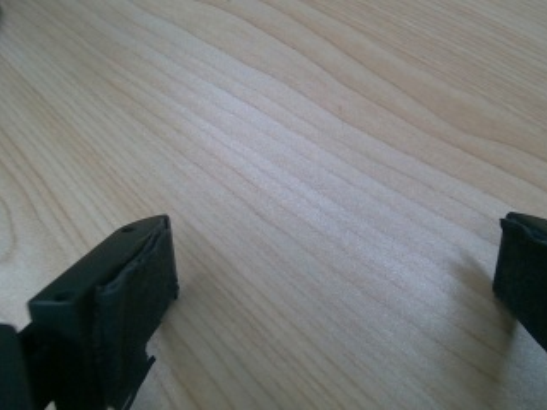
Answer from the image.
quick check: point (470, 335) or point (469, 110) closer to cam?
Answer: point (470, 335)
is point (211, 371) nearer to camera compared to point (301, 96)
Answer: Yes.
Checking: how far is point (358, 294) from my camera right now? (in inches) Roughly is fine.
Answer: 4
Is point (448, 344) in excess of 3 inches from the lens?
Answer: Yes.
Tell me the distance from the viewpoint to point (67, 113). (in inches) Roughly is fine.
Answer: 5
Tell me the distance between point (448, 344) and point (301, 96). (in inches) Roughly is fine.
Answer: 4
